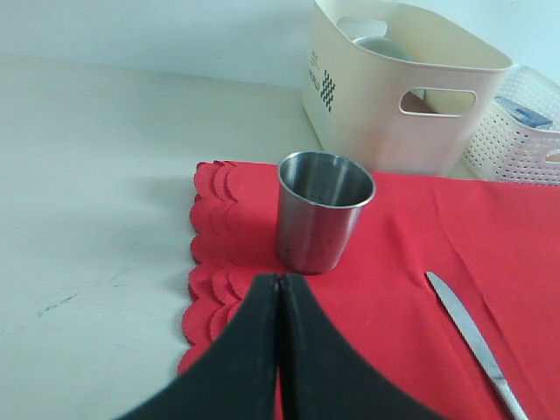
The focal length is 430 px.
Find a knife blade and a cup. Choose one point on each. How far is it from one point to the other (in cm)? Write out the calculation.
Knife blade: at (477, 337), depth ≈ 32.7 cm
Cup: at (324, 210), depth ≈ 29.7 cm
Offset across the image ≈ 15.2 cm
Depth offset = 32.7 - 29.7 = 3.0 cm
Distance = √(offset across the image² + depth offset²) = √(15.2² + 3.0²) = 15.5 cm
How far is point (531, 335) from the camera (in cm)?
33.8
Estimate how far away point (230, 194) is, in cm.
40.2
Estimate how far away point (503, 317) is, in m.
0.348
